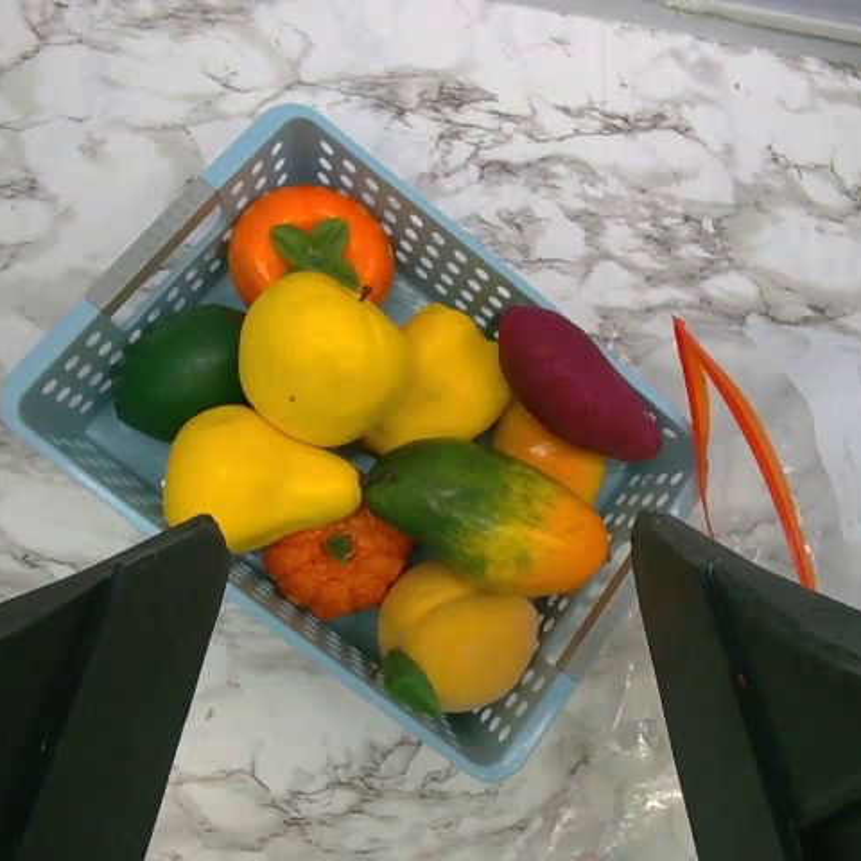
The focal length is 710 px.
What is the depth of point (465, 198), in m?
0.45
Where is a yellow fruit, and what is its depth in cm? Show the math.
Position in the image: (266, 485)
Opposite edges: (171, 450), (334, 519)
Size in the image = √((334 - 171)² + (519 - 450)²) = 177 px
Actual size ≈ 7.9 cm
Depth = focal length × actual size / size in the image = 710 × 7.9 / 177 = 31.7 cm
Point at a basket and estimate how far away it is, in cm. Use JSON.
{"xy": [54, 395], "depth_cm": 33.2}
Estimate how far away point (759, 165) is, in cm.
50.4
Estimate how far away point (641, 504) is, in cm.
39.5
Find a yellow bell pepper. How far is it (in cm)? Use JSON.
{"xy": [458, 393], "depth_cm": 36.4}
